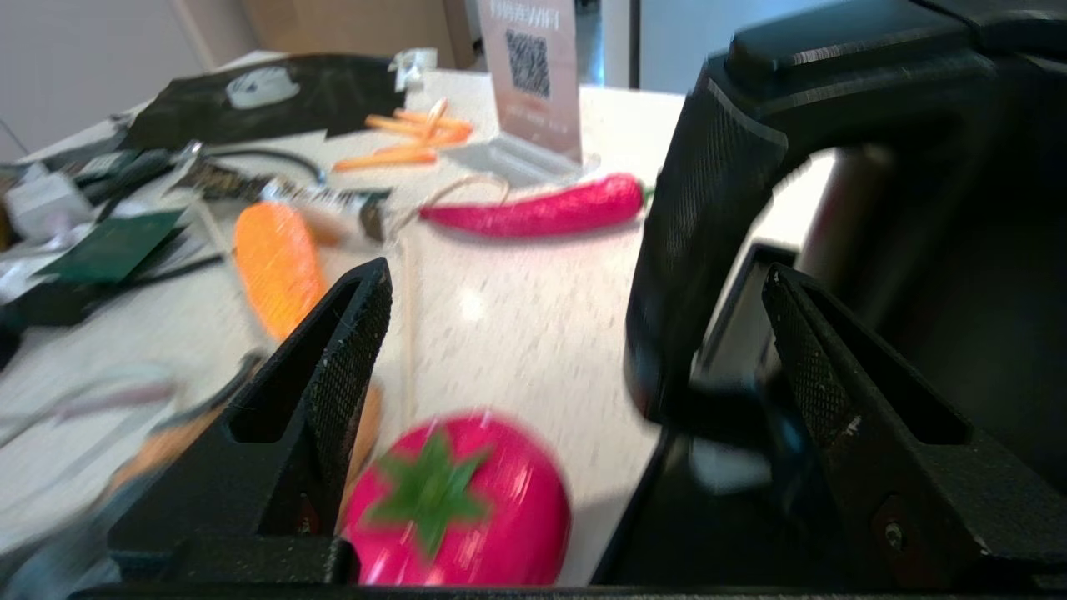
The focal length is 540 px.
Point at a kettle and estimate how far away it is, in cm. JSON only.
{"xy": [890, 363], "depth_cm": 9.7}
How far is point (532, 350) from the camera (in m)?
0.306
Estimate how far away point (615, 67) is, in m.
1.775
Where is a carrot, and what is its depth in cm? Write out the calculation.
Pixel: (279, 269)
Edges: (242, 280), (316, 256)
Size in the image = sqrt((316 - 242)^2 + (280 - 256)^2) = 78 px
True size ≈ 4.7 cm
Distance = focal length * true size / size in the image = 540 * 4.7 / 78 = 32.5 cm
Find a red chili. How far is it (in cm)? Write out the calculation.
Pixel: (594, 205)
Edges: (452, 228), (643, 194)
Size in the image = sqrt((643 - 452)^2 + (228 - 194)^2) = 194 px
True size ≈ 13.5 cm
Distance = focal length * true size / size in the image = 540 * 13.5 / 194 = 37.6 cm
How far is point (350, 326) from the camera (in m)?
0.104
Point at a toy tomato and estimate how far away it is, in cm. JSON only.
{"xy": [457, 517], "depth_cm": 17.2}
